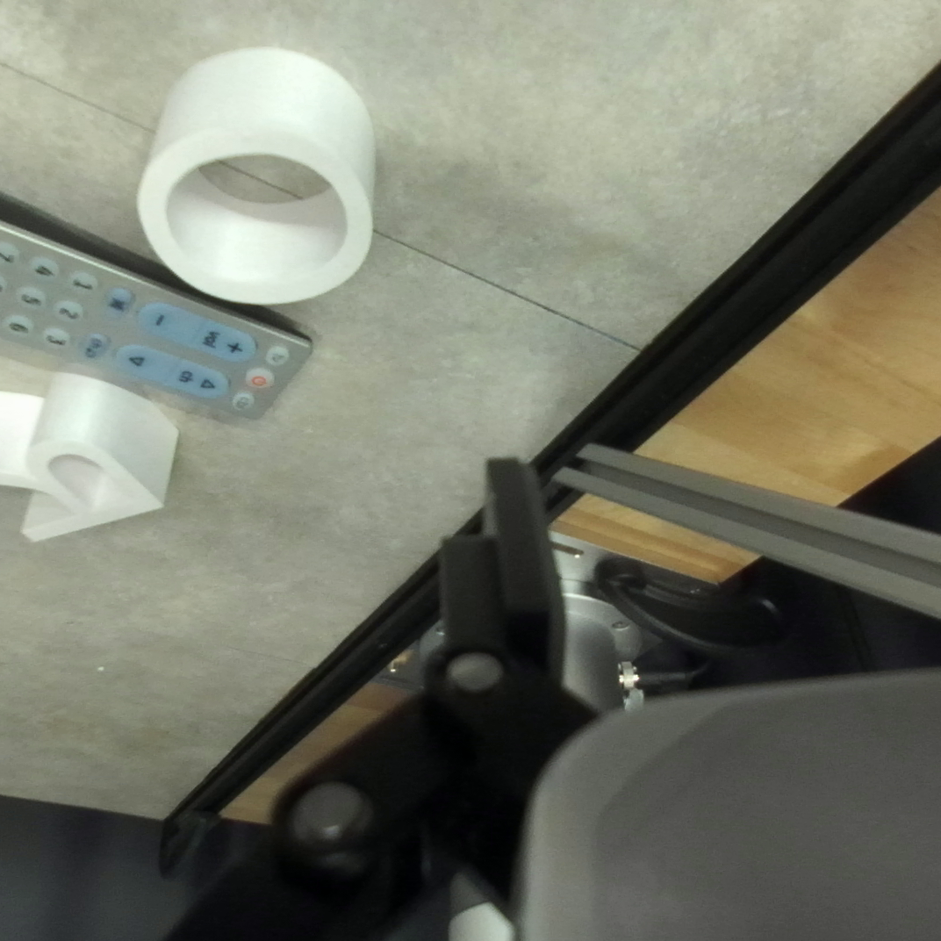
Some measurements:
The width of the white tape roll near <257, 103> is 6 centimeters.
Along the camera's viewing axis, the white bracket near <82, 441> is 35 centimeters out.
